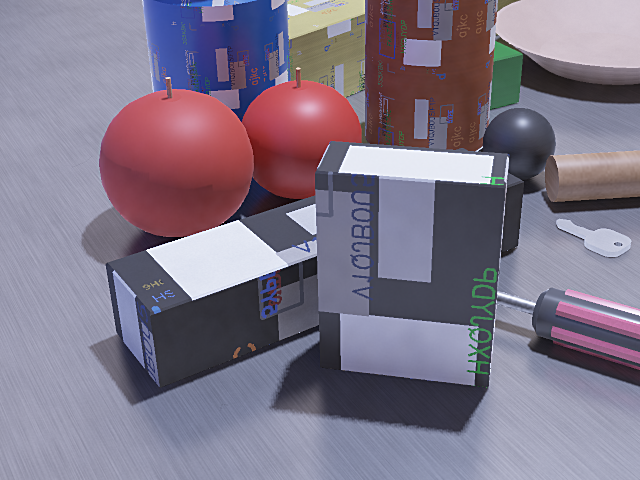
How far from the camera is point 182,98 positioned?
474 mm

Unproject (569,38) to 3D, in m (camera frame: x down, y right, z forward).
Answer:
(-0.151, 0.187, 0.730)

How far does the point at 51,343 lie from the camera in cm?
42.4

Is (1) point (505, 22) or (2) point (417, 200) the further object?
(1) point (505, 22)

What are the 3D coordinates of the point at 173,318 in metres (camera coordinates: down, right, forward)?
(0.031, -0.058, 0.384)

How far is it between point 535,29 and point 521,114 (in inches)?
9.08

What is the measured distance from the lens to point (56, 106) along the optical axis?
65.1 centimetres

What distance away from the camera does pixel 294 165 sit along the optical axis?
19.56 inches

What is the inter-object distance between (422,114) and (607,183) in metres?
0.107

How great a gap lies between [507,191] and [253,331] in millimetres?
142

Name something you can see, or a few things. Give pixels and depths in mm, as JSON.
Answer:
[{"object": "box", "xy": [409, 260], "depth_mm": 369}]

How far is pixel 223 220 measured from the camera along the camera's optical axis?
0.486 meters

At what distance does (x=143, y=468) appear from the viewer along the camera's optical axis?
0.357m

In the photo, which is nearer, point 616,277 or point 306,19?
point 616,277

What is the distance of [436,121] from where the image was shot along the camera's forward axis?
0.545 meters

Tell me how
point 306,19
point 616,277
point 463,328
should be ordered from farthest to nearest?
point 306,19 → point 616,277 → point 463,328

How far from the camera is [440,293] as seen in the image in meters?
0.373

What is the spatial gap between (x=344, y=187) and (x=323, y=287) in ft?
0.151
